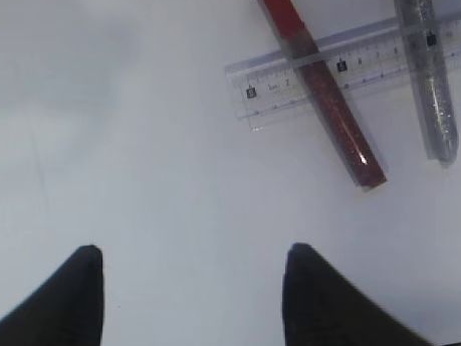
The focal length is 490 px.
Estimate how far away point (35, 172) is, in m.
0.264
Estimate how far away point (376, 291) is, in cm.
29.2
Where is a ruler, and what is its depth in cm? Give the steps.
Position in the image: (367, 61)
Endpoints: (362, 27), (381, 90)
Span in pixels = √((381 - 362)² + (90 - 27)²) = 66 px
Real span ≈ 3.6 cm
Distance from the camera = focal length · real span / span in pixels = 490 · 3.6 / 66 = 26.7 cm
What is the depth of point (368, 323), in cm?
8.4
